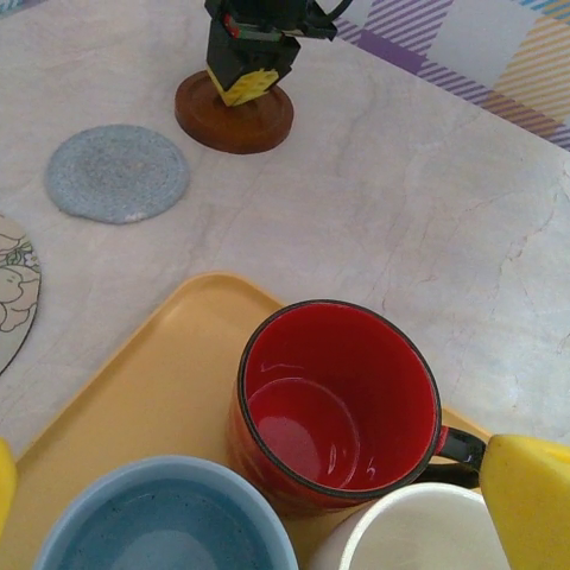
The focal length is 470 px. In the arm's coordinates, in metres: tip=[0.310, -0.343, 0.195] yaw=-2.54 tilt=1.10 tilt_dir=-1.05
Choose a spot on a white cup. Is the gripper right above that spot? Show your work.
White cup: at (411, 536)
Going straight down, the gripper lands at: (197, 560)
Error right in the image ~ 0.090 m
Error up in the image ~ 0.005 m
Image right, in the arm's axes = (cos(yaw), sin(yaw)) = (cos(-2.54), sin(-2.54)) = (-0.824, -0.566)
Image up, in the arm's axes = (-sin(yaw), cos(yaw)) = (0.566, -0.824)
Move = error right * image right + error up * image up = 0.090 * (-0.824, -0.566) + 0.005 * (0.566, -0.824) = (-0.071, -0.055) m
Target = tip + move = (0.310, -0.343) + (-0.071, -0.055) = (0.239, -0.398) m
Distance to move = sqrt((-0.071)**2 + (-0.055)**2) = 0.090 m
Lined up (within 0.02 m)? 0.090 >= 0.02, so no
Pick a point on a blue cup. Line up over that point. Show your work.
Blue cup: at (162, 523)
Going straight down, the gripper lands at: (197, 560)
Error right in the image ~ -0.018 m
Error up in the image ~ 0.016 m
Image right, in the arm's axes = (cos(yaw), sin(yaw)) = (cos(-2.54), sin(-2.54)) = (-0.824, -0.566)
Image up, in the arm's axes = (-sin(yaw), cos(yaw)) = (0.566, -0.824)
Move = error right * image right + error up * image up = -0.018 * (-0.824, -0.566) + 0.016 * (0.566, -0.824) = (0.024, -0.003) m
Target = tip + move = (0.310, -0.343) + (0.024, -0.003) = (0.334, -0.346) m
Distance to move = sqrt(0.024**2 + (-0.003)**2) = 0.024 m
Lined up before moving (within 0.02 m)? 0.024 >= 0.02, so no
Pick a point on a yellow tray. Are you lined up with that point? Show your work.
Yellow tray: at (162, 358)
Going straight down, the gripper lands at: (197, 560)
Error right in the image ~ -0.027 m
Error up in the image ~ 0.108 m
Image right, in the arm's axes = (cos(yaw), sin(yaw)) = (cos(-2.54), sin(-2.54)) = (-0.824, -0.566)
Image up, in the arm's axes = (-sin(yaw), cos(yaw)) = (0.566, -0.824)
Move = error right * image right + error up * image up = -0.027 * (-0.824, -0.566) + 0.108 * (0.566, -0.824) = (0.083, -0.074) m
Target = tip + move = (0.310, -0.343) + (0.083, -0.074) = (0.393, -0.417) m
Distance to move = sqrt(0.083**2 + (-0.074)**2) = 0.111 m
Lined up (within 0.02 m)? 0.111 >= 0.02, so no
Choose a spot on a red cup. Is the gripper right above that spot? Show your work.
Red cup: at (334, 398)
Going straight down, the gripper lands at: (197, 560)
Error right in the image ~ 0.076 m
Error up in the image ~ 0.084 m
Image right, in the arm's axes = (cos(yaw), sin(yaw)) = (cos(-2.54), sin(-2.54)) = (-0.824, -0.566)
Image up, in the arm's axes = (-sin(yaw), cos(yaw)) = (0.566, -0.824)
Move = error right * image right + error up * image up = 0.076 * (-0.824, -0.566) + 0.084 * (0.566, -0.824) = (-0.015, -0.112) m
Target = tip + move = (0.310, -0.343) + (-0.015, -0.112) = (0.295, -0.455) m
Distance to move = sqrt((-0.015)**2 + (-0.112)**2) = 0.113 m
Lined up (within 0.02 m)? 0.113 >= 0.02, so no
